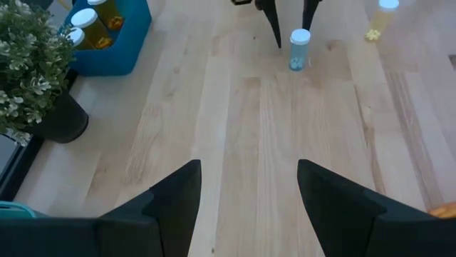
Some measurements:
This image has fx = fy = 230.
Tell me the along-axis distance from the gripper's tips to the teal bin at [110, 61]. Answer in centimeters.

Roughly 30.5 cm

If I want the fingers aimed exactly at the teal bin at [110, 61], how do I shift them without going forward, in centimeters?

21.3 cm to the left, 3.3 cm up

